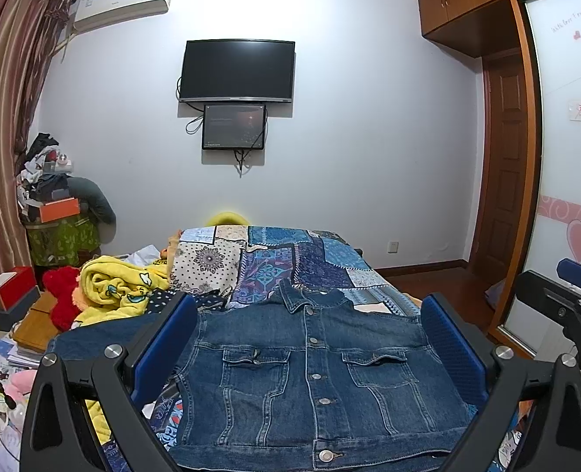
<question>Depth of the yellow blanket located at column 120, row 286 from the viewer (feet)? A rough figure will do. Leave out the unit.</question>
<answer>2</answer>
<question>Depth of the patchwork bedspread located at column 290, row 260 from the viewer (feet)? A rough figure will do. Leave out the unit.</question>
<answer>3</answer>
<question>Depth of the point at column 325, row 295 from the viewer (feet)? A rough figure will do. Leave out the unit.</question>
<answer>2</answer>
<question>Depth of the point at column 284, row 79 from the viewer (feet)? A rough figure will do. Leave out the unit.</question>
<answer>5</answer>
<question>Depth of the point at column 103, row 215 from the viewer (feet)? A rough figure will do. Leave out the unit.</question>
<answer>5</answer>
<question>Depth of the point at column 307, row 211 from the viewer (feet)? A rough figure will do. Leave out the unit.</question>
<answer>6</answer>
